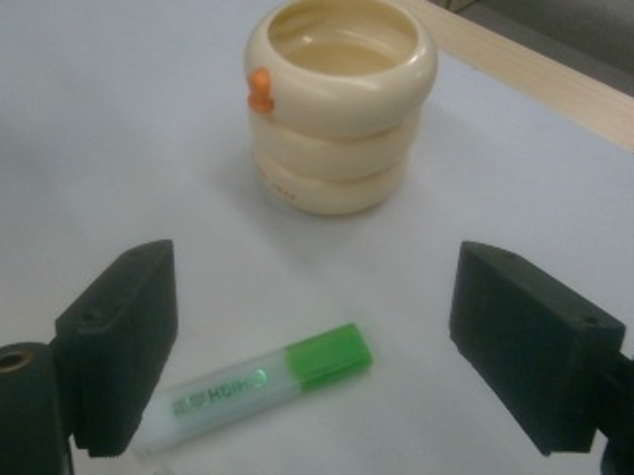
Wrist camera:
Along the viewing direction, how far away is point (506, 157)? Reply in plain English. From the lens, point (506, 157) is about 32.2 centimeters away.
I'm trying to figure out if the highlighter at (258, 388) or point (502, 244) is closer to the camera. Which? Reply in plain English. Looking at the highlighter at (258, 388) and point (502, 244), what sits nearer the lens is the highlighter at (258, 388).
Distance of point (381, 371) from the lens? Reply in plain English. Along the camera's viewing axis, point (381, 371) is 22.6 centimeters out.
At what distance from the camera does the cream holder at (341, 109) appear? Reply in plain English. The cream holder at (341, 109) appears at a camera distance of 20.6 centimeters.
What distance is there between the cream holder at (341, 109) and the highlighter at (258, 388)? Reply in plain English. As the crow flies, the cream holder at (341, 109) to the highlighter at (258, 388) is 13.8 centimeters.
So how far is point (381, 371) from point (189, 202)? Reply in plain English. In the real scene, point (381, 371) and point (189, 202) are separated by 15.9 centimeters, point to point.
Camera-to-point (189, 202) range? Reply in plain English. In camera coordinates, point (189, 202) has a depth of 28.0 centimeters.
